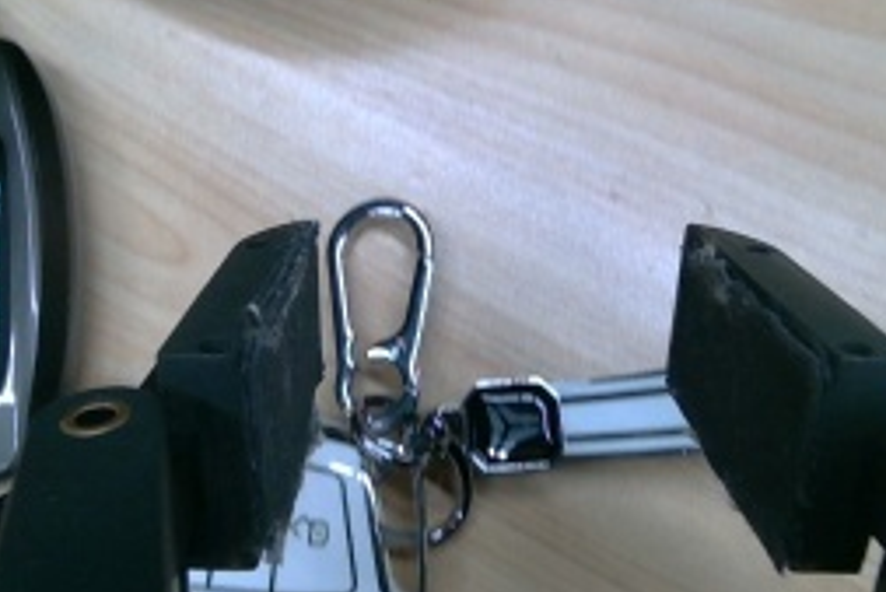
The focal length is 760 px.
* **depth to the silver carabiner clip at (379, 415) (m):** 0.137
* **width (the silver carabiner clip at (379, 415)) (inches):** 0.6
